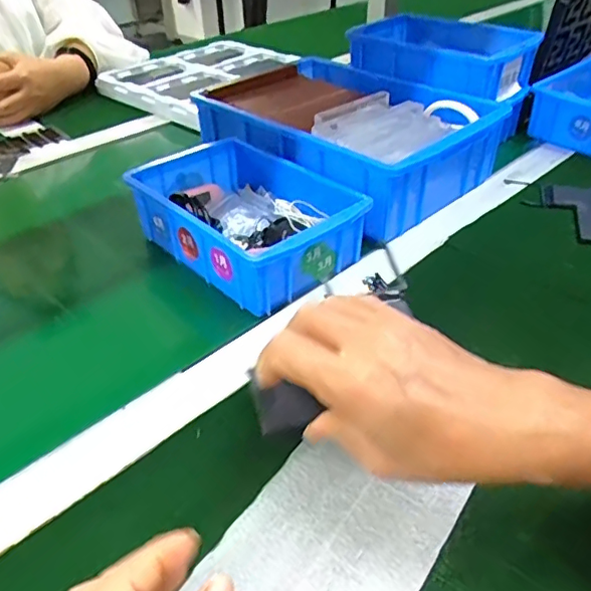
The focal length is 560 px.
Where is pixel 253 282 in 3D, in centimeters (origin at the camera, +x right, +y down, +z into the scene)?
(-3.2, -1.0, 43.0)

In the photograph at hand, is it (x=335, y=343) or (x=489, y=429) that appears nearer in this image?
(x=489, y=429)

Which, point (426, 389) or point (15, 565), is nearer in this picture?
point (426, 389)

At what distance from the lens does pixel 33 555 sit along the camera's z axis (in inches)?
11.79

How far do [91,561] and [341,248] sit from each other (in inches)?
11.57

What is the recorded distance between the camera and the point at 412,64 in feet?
2.101

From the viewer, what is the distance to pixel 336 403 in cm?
25.5

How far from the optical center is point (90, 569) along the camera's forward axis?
0.294m

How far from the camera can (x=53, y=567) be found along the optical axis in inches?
11.57

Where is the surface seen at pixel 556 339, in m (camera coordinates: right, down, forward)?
(0.211, 0.035, 0.454)

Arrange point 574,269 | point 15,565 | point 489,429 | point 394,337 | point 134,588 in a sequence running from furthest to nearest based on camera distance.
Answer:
point 574,269 → point 15,565 → point 394,337 → point 489,429 → point 134,588

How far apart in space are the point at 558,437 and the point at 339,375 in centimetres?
9.5

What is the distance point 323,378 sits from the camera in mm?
252

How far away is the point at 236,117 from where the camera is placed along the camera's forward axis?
0.587 meters

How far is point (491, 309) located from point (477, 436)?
0.846 feet

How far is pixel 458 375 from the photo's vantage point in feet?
0.828

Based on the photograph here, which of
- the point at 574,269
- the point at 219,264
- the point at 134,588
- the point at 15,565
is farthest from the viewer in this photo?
the point at 574,269

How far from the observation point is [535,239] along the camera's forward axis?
0.530m

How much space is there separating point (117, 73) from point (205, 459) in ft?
2.446

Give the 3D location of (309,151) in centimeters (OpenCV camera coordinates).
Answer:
(1.3, -13.7, 53.3)

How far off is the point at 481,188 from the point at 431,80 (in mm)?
136

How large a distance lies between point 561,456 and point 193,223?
0.318 metres

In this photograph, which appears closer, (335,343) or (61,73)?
(335,343)
